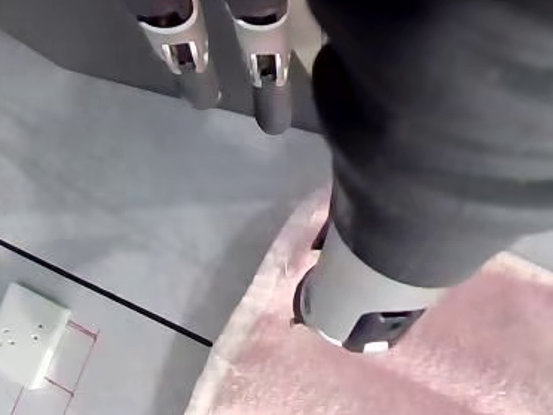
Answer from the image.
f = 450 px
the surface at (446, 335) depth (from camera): 29.4 cm
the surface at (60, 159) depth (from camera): 55.8 cm
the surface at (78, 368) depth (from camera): 48.8 cm
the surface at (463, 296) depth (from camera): 30.4 cm
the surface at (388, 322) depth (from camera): 11.4 cm
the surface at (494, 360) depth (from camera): 28.3 cm
